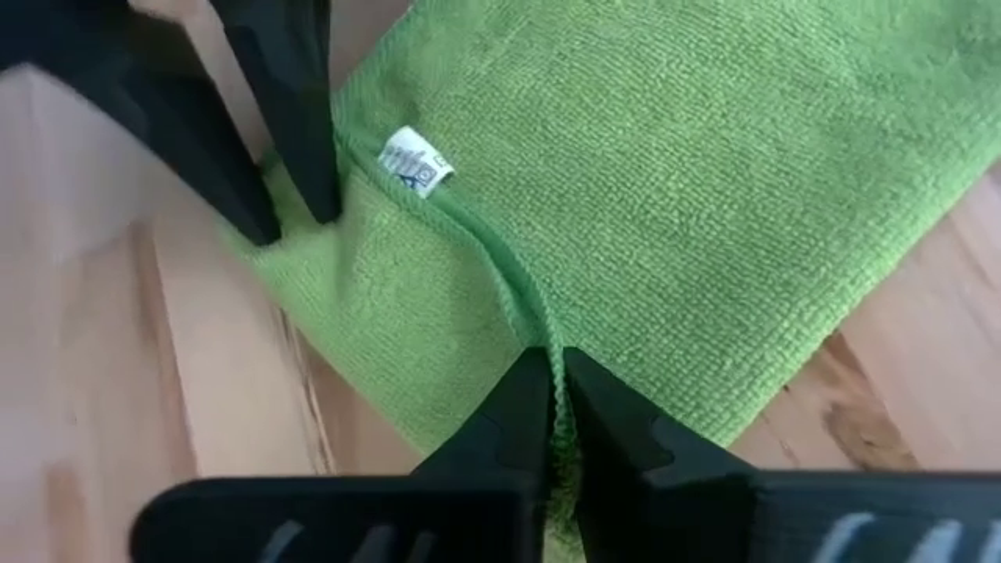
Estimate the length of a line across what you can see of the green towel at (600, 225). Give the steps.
True size ~ 16.7 cm
Edge pixels: (285, 225), (929, 225)
Apparent size = 929 - 285 = 644 px
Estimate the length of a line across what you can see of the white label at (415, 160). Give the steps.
True size ~ 1.3 cm
Edge pixels: (399, 177), (431, 145)
Apparent size = sqrt((431 - 399)**2 + (177 - 145)**2) = 45 px
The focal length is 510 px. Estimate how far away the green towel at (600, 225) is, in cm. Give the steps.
Depth = focal length * true size / apparent size = 510 * 16.7 / 644 = 13.2 cm
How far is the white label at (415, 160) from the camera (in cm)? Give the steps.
Depth = focal length * true size / apparent size = 510 * 1.3 / 45 = 14.7 cm
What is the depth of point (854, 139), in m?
0.12
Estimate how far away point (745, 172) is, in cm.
12.4
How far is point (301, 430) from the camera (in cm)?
14.5
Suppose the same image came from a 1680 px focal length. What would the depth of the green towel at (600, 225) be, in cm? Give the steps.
Depth = focal length * true size / apparent size = 1680 * 16.7 / 644 = 43.6 cm
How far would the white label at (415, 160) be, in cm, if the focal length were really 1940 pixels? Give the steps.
Depth = focal length * true size / apparent size = 1940 * 1.3 / 45 = 56.0 cm
